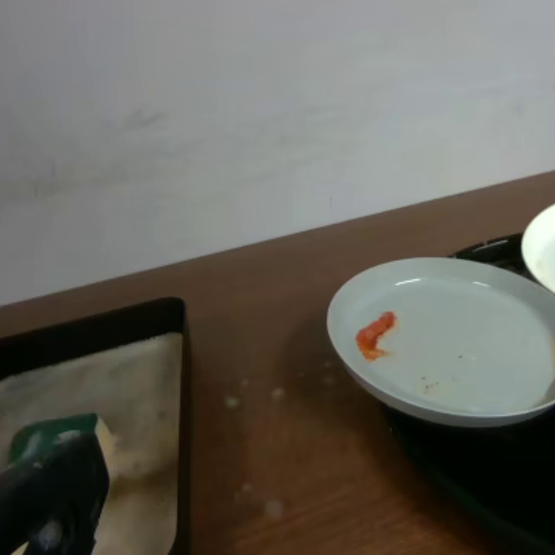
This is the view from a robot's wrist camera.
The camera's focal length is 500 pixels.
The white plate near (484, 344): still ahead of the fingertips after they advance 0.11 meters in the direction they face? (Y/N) Y
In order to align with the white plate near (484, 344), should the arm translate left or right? From what I can see, right.
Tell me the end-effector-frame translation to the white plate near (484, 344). The gripper should go 0.098 meters to the right, 0.137 meters down and 0.244 meters forward.
